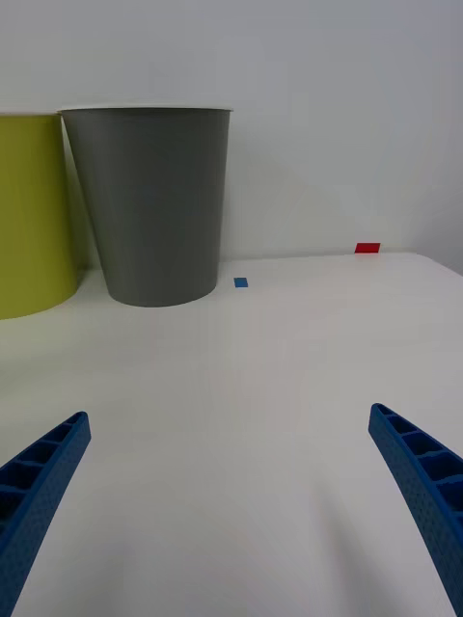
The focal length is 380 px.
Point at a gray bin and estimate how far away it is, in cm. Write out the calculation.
Position in the image: (154, 198)
Opposite edges: (145, 108), (145, 306)
Size in pixels = 306 - 108 = 198 px
Real size: about 22.8 cm
Depth = focal length * real size / size in pixels = 380 * 22.8 / 198 = 43.8 cm
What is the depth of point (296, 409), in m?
0.30
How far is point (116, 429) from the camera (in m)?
0.29
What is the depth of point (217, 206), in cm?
48.4
